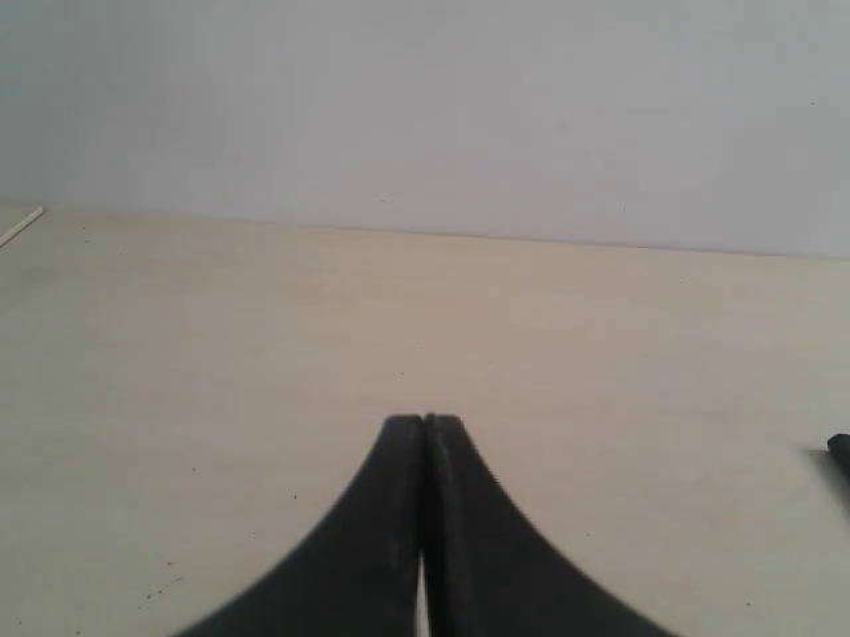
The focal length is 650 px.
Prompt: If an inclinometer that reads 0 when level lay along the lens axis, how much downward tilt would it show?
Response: 32°.

